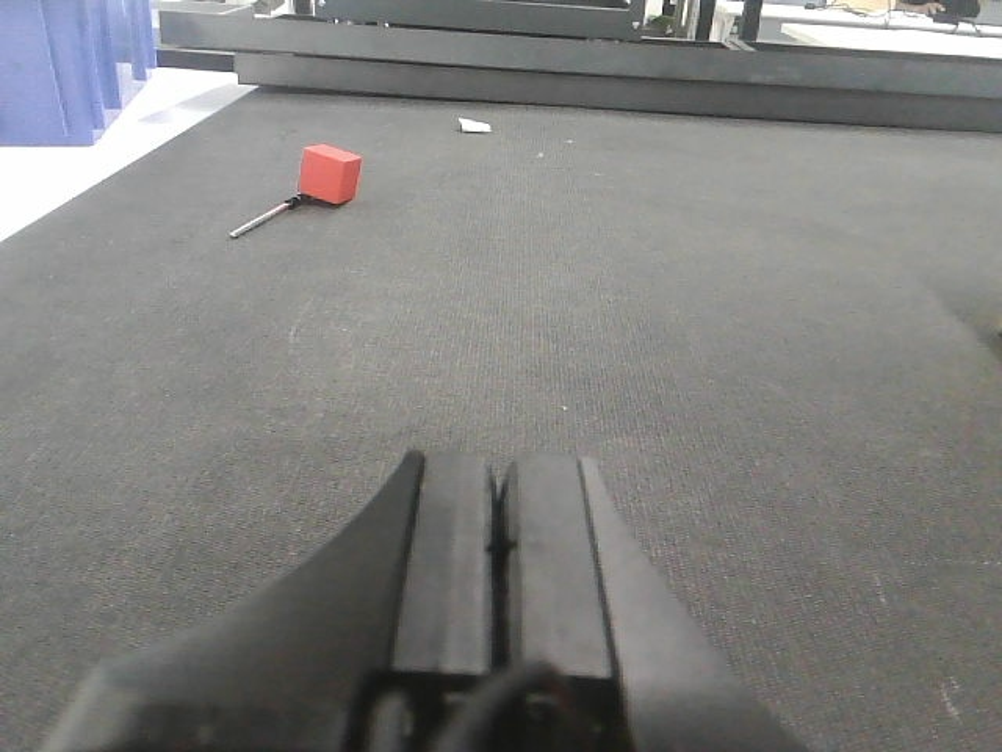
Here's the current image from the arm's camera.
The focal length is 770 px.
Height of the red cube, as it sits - 1.6 inches
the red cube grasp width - 1.7 inches
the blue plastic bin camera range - 30.0 inches
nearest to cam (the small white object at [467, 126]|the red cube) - the red cube
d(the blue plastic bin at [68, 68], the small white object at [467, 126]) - 15.7 inches
